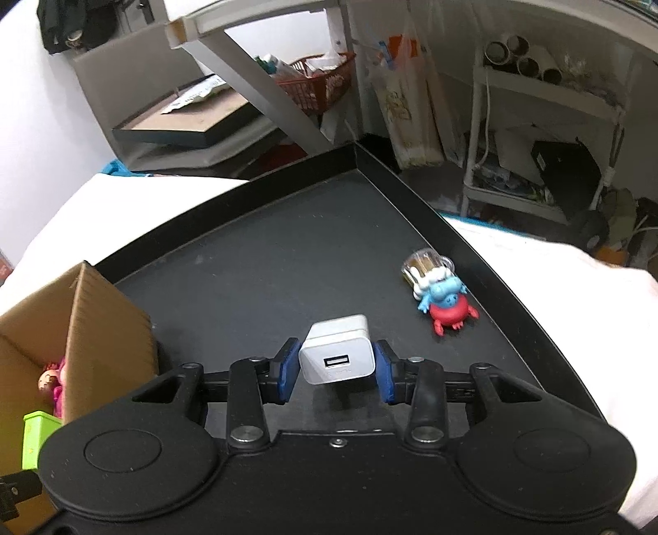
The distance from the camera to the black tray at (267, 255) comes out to 247 millimetres.
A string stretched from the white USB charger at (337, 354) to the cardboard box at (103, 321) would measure 139 millimetres.
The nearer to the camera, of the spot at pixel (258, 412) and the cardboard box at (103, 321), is the spot at pixel (258, 412).
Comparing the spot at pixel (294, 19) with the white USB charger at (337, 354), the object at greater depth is the spot at pixel (294, 19).
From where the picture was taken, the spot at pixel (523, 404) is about 61 millimetres away.
